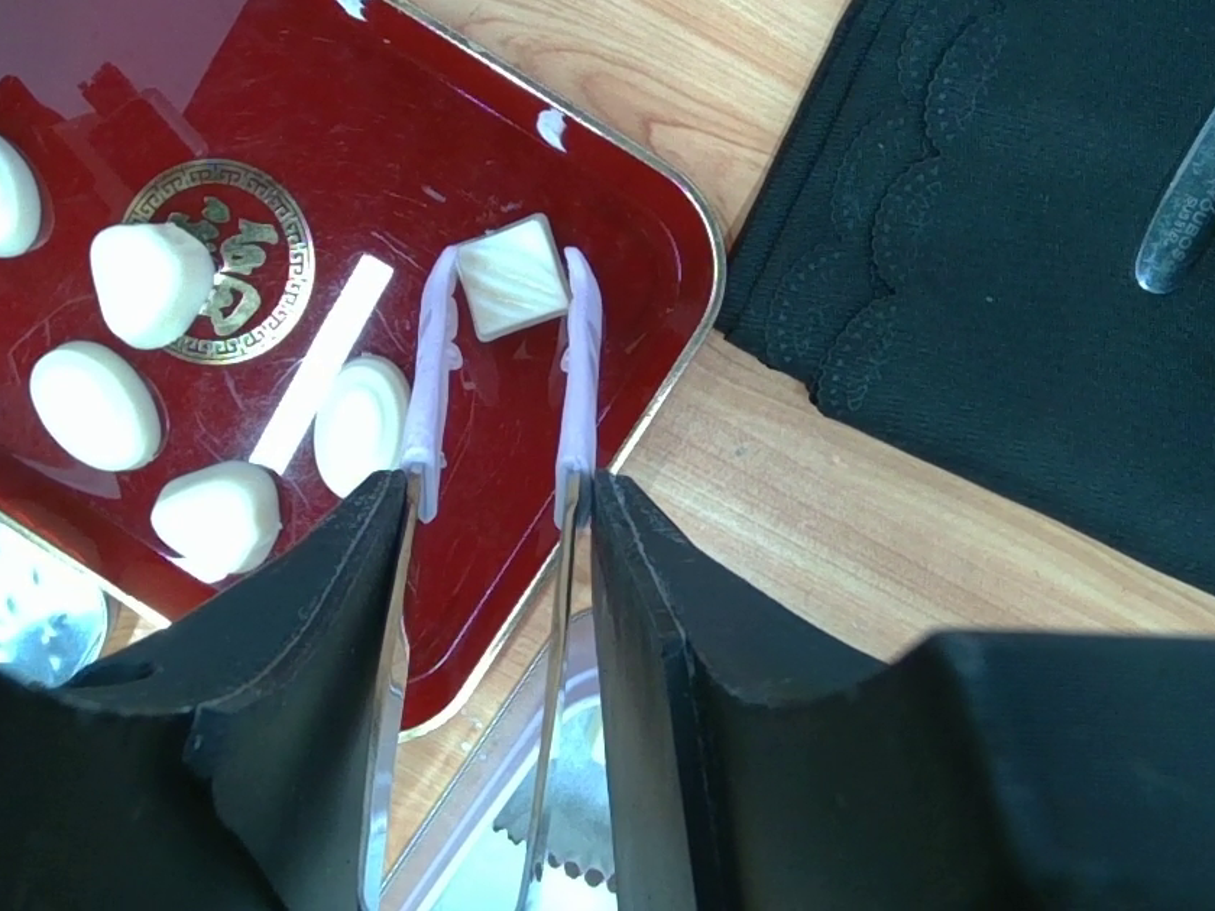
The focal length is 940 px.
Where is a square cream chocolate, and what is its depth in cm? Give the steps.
Location: (514, 279)
Endpoints: (497, 231), (528, 328)
Size in pixels = √((528 - 497)² + (328 - 231)²) = 102 px
Physical size ≈ 2.5 cm
Depth = focal length · physical size / size in pixels = 940 · 2.5 / 102 = 23.0 cm
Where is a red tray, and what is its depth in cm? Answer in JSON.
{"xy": [39, 23], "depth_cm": 25.1}
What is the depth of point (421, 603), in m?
0.25
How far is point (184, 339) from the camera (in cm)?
25.3
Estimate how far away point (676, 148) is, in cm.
24.5
